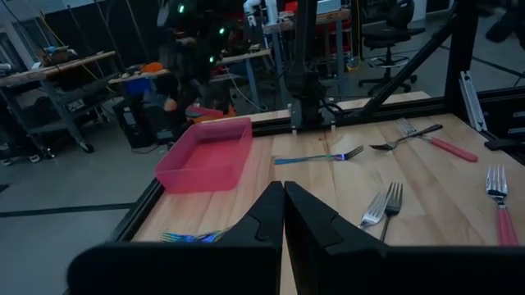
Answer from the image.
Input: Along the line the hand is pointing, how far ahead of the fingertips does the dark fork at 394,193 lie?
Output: 31.3cm
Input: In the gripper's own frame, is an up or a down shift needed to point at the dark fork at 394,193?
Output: down
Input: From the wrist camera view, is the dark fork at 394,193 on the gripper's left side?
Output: no
